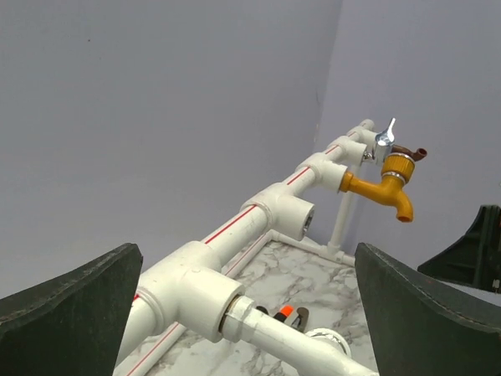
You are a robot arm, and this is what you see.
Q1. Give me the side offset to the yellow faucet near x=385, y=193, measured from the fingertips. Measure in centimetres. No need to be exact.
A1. 16 cm right to line up with the yellow faucet near x=385, y=193.

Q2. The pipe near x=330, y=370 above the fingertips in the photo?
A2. No.

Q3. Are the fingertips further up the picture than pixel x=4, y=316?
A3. Yes.

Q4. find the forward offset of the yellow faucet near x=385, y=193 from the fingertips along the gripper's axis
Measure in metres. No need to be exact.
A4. Approximately 0.22 m.

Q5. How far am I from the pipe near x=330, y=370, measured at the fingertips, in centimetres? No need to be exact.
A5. It measures 9 cm.

